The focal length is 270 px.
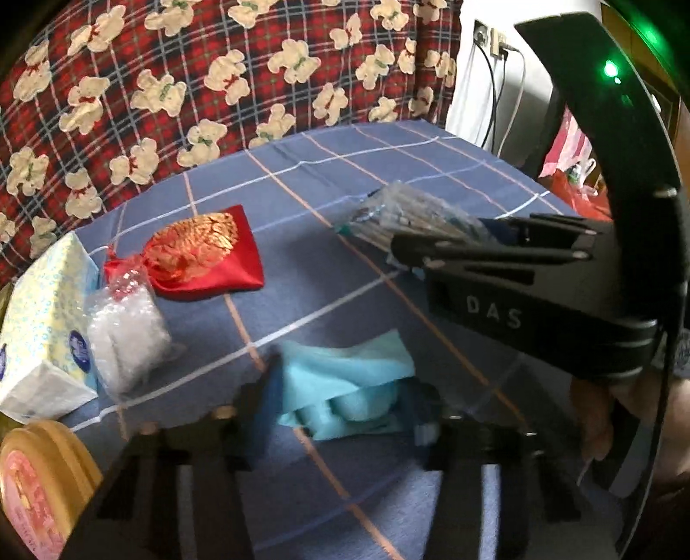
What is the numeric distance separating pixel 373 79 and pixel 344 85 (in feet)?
0.194

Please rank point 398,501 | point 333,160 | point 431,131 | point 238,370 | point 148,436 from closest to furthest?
1. point 148,436
2. point 398,501
3. point 238,370
4. point 333,160
5. point 431,131

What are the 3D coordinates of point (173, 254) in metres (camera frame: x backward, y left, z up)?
(-0.134, 0.102, 0.017)

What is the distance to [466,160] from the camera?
1.064ft

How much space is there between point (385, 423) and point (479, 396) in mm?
53

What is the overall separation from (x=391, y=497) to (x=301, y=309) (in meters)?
0.110

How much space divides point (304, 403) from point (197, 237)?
0.114 meters

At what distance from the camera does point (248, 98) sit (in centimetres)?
28.2

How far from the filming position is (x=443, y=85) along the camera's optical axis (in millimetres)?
392

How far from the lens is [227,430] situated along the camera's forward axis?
66 mm

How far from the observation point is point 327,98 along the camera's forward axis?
34.2cm

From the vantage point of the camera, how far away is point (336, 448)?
0.326ft

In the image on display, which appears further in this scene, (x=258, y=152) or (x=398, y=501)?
(x=258, y=152)

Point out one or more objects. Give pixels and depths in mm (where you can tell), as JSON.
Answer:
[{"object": "round gold tin", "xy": [37, 479]}, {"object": "crumpled light-blue cloth", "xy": [345, 384], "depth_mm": 101}, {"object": "tissue box", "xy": [37, 328]}]

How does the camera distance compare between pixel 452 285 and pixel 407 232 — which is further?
pixel 407 232

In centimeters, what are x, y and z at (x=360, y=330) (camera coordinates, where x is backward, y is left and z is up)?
(-14.1, -0.9, -2.7)

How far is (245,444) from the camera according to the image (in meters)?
0.060

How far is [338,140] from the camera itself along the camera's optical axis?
34.0 cm
